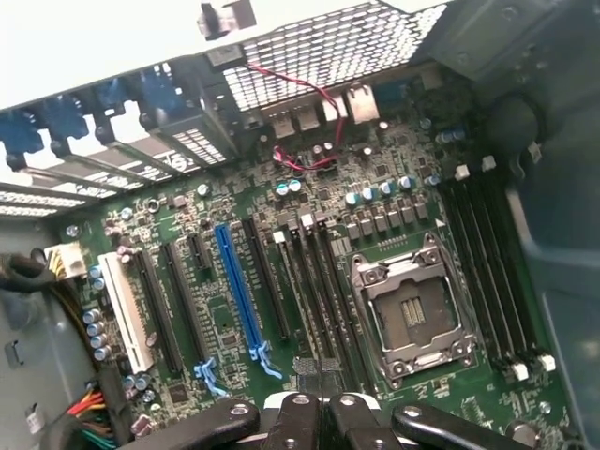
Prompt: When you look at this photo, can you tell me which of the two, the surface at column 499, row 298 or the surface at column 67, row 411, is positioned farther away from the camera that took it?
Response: surface at column 499, row 298

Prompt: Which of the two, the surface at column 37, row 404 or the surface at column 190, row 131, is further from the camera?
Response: surface at column 37, row 404

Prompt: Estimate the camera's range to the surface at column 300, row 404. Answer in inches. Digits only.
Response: 4.0

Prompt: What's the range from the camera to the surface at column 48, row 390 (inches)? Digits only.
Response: 9.0

